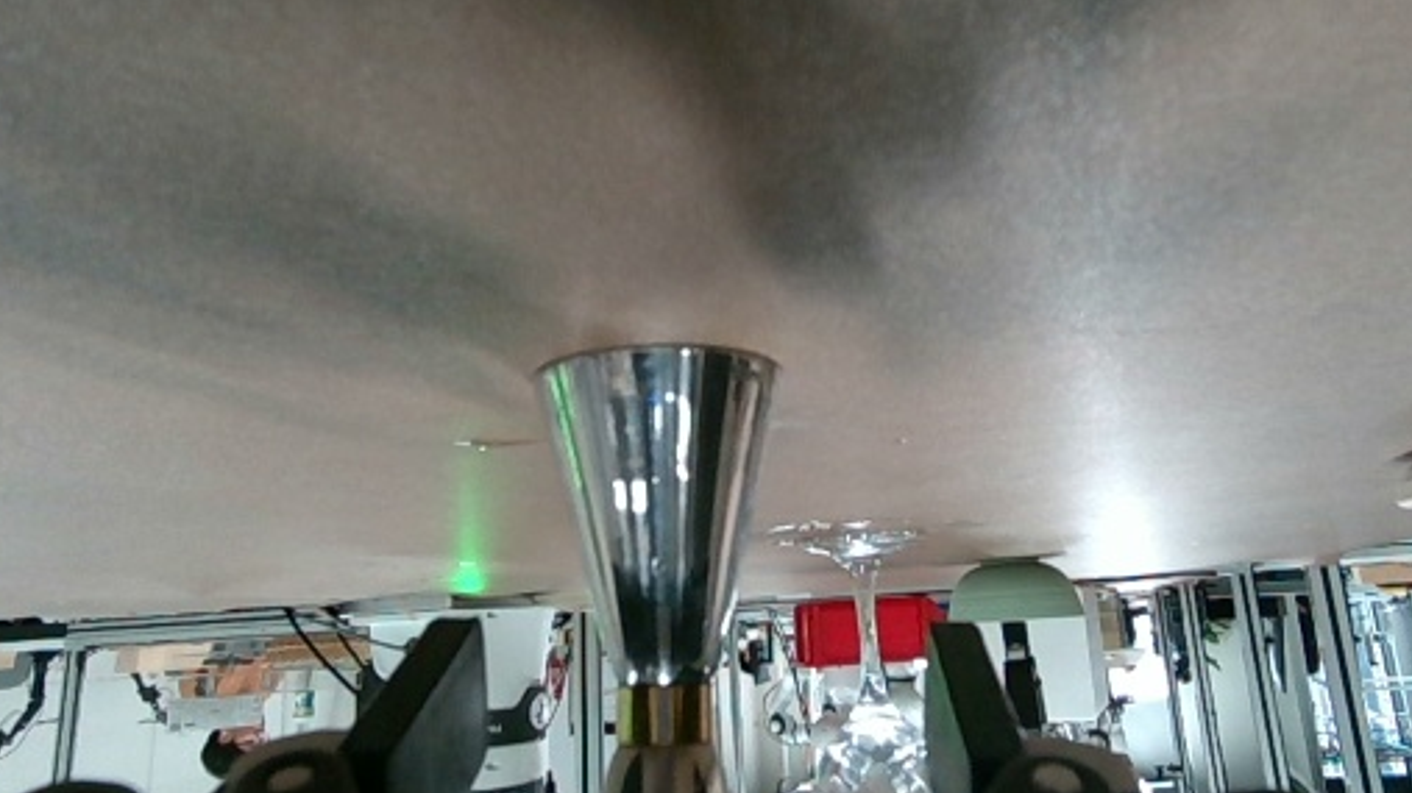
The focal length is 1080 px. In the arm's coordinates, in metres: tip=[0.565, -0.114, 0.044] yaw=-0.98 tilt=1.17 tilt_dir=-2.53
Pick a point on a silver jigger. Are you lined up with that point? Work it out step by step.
Silver jigger: at (658, 460)
Where the gripper would land if lowered vertically: (701, 709)
Offset right in the image ≈ -0.004 m
Offset up in the image ≈ 0.012 m
Image right, in the arm's axes = (cos(yaw), sin(yaw)) = (cos(-0.98), sin(-0.98)) = (0.557, -0.830)
Image up, in the arm's axes = (-sin(yaw), cos(yaw)) = (0.830, 0.557)
Move = offset right · image right + offset up · image up = -0.004 · (0.557, -0.830) + 0.012 · (0.830, 0.557) = (0.008, 0.010) m
Goal = tip + move = (0.565, -0.114) + (0.008, 0.010) = (0.573, -0.104) m
Distance to move = √(0.008² + 0.010²) = 0.013 m
Lined up (within 0.02 m)? 0.013 < 0.02, so yes
